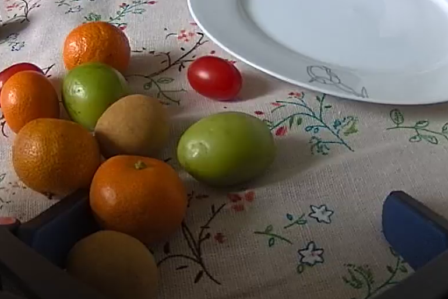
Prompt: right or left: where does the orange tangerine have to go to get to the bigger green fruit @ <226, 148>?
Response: right

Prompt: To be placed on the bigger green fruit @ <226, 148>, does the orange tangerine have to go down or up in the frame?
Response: up

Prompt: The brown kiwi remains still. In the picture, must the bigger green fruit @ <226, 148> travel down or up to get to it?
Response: down

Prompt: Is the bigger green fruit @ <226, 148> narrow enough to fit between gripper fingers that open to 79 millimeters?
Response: yes

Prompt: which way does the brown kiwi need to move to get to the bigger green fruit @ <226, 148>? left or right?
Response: right

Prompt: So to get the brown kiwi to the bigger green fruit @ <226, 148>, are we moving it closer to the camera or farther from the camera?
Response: farther

